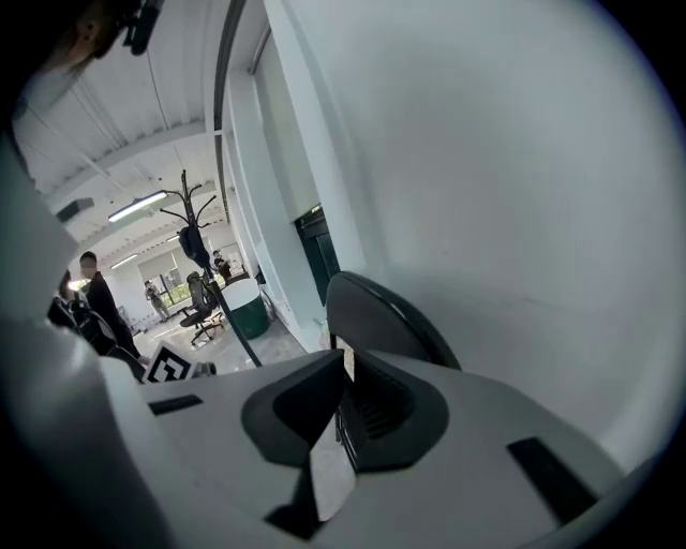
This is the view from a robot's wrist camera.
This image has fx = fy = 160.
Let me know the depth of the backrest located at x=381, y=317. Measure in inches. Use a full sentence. Looking through the camera, the backrest located at x=381, y=317 is about 7.3in away.
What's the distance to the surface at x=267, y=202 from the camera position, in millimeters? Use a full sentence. In camera coordinates, the surface at x=267, y=202 has a depth of 973mm.
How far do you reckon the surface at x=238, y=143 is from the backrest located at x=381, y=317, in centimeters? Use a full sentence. The distance of the surface at x=238, y=143 from the backrest located at x=381, y=317 is about 134.5cm.
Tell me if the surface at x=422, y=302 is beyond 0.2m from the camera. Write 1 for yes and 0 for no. 1
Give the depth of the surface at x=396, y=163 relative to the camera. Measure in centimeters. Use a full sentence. Along the camera's viewing axis, the surface at x=396, y=163 is 20.0cm out.
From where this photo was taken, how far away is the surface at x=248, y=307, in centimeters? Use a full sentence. From the lens, the surface at x=248, y=307 is about 196.0cm away.
